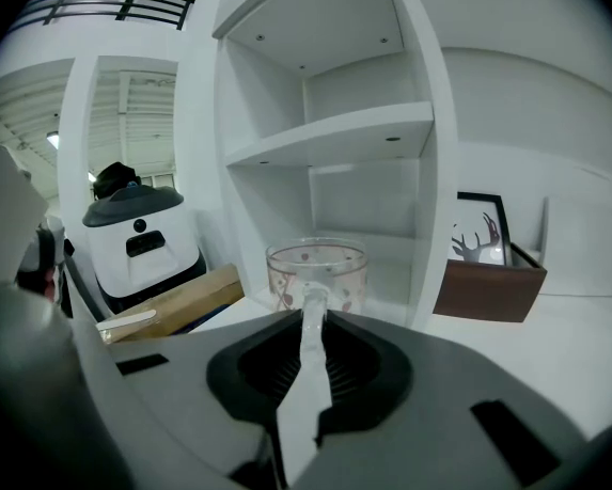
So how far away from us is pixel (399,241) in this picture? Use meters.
0.324 meters
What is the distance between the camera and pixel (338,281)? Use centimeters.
11.8 centimeters
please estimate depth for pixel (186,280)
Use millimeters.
674 millimeters
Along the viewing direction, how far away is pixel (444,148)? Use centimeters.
7.6 centimeters
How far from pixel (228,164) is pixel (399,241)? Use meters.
0.362 meters
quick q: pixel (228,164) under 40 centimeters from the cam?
yes
